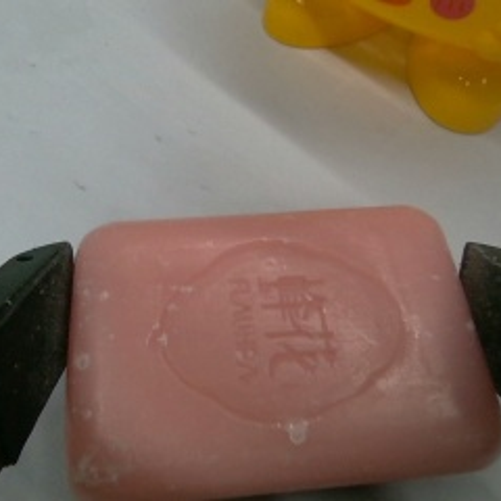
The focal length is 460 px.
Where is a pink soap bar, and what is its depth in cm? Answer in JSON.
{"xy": [276, 345], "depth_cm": 7.1}
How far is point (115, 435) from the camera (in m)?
0.066
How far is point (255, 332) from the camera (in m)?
0.072
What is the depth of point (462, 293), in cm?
7.9
